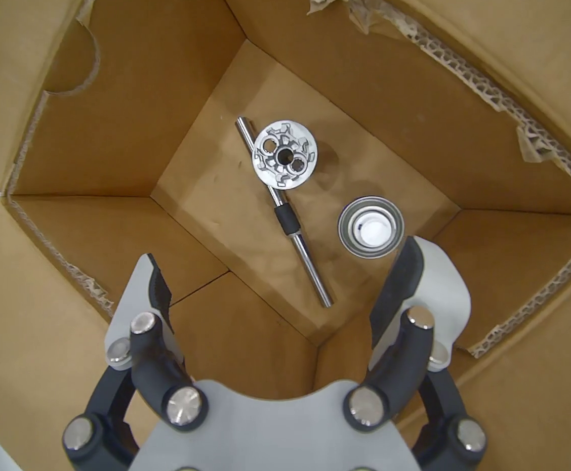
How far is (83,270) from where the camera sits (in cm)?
17.1

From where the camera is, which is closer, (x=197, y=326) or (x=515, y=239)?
(x=515, y=239)

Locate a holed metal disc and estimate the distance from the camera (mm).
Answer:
(284, 155), 211 mm

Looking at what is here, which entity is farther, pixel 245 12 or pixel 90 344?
pixel 245 12

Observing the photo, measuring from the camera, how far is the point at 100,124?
19.6 centimetres

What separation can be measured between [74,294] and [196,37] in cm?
22.9

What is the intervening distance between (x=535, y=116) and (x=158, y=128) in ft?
0.956

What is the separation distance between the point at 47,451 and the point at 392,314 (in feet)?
0.739

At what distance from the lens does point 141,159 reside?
0.261 metres

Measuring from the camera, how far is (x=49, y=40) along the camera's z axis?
0.435 feet

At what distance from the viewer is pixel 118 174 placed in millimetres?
250

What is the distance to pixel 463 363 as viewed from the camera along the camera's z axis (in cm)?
11.7

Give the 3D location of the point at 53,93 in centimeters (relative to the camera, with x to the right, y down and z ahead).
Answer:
(-15.7, -9.5, 15.3)

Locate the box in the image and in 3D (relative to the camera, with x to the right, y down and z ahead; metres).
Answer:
(121, 128), at (-0.150, -0.096, 0.215)

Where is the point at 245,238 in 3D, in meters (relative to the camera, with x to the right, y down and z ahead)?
(-0.048, 0.007, 0.288)

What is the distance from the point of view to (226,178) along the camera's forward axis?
0.284 m

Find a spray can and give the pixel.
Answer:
(370,226)

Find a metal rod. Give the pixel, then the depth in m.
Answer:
[299, 237], 0.259 m

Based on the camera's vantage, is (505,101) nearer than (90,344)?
Yes

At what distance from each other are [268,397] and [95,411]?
15.0 centimetres

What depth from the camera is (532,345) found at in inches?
3.97
